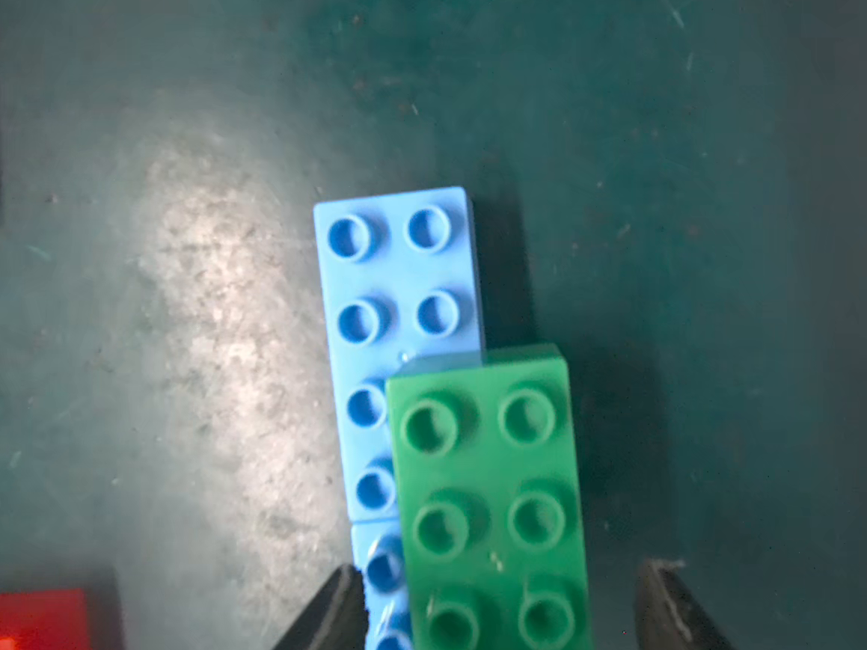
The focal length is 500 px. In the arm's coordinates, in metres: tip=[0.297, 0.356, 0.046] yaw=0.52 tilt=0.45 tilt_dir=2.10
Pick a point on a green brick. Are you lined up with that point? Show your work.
Green brick: at (491, 537)
Where the gripper would land: (483, 600)
Error right in the image ≈ 0.001 m
Error up in the image ≈ 0.014 m
Image right, in the arm's axes = (cos(yaw), sin(yaw)) = (cos(0.52), sin(0.52)) = (0.868, 0.497)
Image up, in the arm's axes = (-sin(yaw), cos(yaw)) = (-0.497, 0.868)
Move = error right * image right + error up * image up = 0.001 * (0.868, 0.497) + 0.014 * (-0.497, 0.868) = (-0.006, 0.013) m
New position = tip + move = (0.297, 0.356) + (-0.006, 0.013) = (0.291, 0.369) m
Distance to move = sqrt((-0.006)^2 + 0.013^2) = 0.014 m
Lined up (within 0.02 m)? 0.014 < 0.02, so yes
